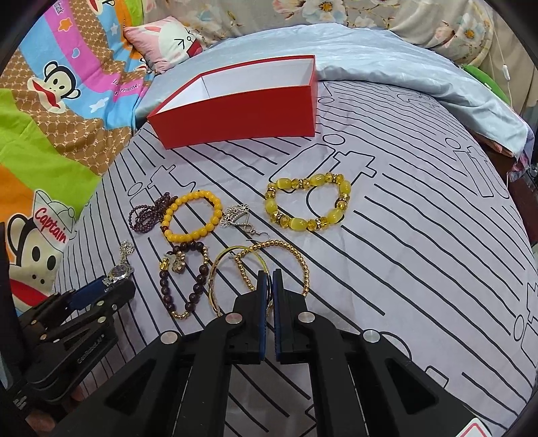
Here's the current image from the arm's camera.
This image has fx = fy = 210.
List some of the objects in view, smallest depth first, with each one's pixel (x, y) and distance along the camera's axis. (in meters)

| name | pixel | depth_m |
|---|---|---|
| yellow crystal bracelet | [335, 215] | 0.161 |
| orange bead bracelet | [171, 237] | 0.180 |
| red box | [274, 97] | 0.195 |
| dark brown bead bracelet | [147, 216] | 0.205 |

